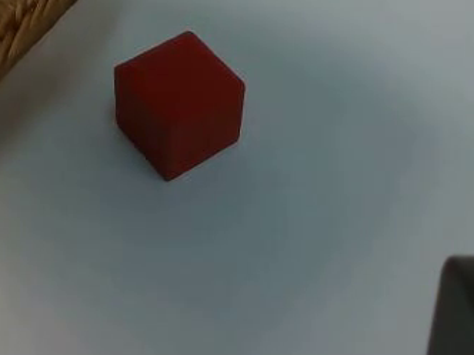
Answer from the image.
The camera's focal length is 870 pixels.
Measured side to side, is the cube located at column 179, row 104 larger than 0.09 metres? no
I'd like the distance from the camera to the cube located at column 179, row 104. The cube located at column 179, row 104 sits about 43.9 centimetres away.
